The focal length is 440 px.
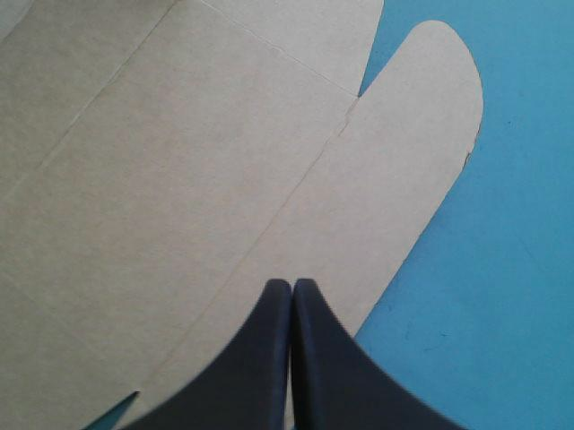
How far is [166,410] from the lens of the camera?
6.3 centimetres

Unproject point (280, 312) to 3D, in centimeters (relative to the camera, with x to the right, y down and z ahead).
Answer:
(-0.1, 2.6, 9.8)

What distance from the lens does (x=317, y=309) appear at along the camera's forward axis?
10.0 centimetres

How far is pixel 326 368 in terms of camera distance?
77 mm

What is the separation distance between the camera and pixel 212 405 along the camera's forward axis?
6.5cm

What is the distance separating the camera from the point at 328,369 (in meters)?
0.077

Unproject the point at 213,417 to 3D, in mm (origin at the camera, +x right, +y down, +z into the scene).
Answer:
(-10, 31, 61)

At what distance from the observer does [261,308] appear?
100 mm

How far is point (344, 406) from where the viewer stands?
65 mm

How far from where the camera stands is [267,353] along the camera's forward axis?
8.2 centimetres

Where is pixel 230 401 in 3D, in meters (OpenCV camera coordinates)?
(-0.008, 0.031, 0.066)

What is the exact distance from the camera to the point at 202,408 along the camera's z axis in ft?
0.208
